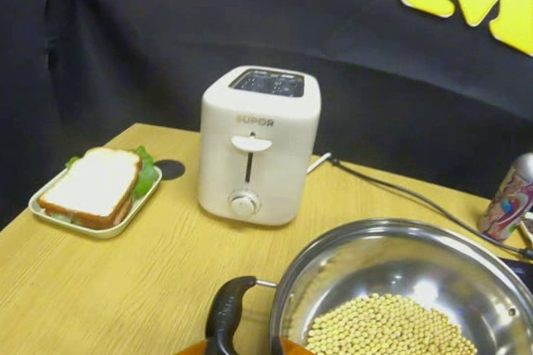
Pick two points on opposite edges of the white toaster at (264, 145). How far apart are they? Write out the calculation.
True size: about 10.7 cm
Edges: (200, 135), (310, 152)
Size in the image = sqrt((310 - 200)^2 + (152 - 135)^2) = 111 px
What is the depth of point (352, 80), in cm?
51.9
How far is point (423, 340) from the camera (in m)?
0.240
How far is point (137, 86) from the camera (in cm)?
55.7
